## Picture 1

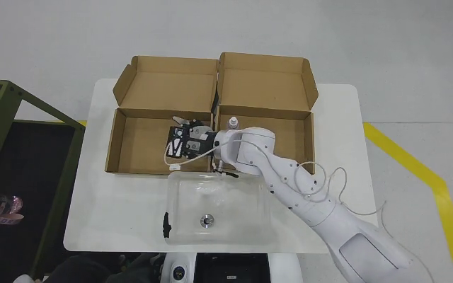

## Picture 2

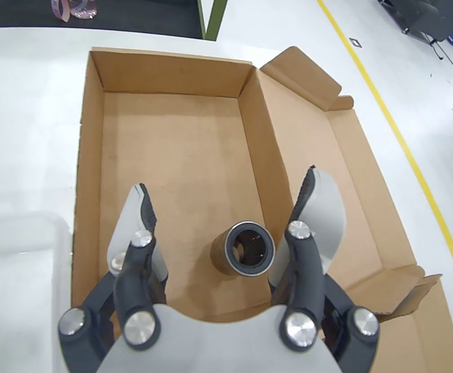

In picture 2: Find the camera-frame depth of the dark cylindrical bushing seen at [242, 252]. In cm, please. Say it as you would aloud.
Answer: Twenty-five centimetres.
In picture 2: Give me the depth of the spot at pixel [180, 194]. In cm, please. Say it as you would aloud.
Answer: Twenty-eight centimetres.
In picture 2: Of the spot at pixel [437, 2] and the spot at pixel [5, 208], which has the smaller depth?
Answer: The spot at pixel [5, 208].
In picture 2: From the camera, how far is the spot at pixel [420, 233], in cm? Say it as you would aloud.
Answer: One hundred twenty-three centimetres.
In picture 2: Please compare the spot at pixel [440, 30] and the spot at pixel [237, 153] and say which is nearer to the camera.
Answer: The spot at pixel [237, 153].
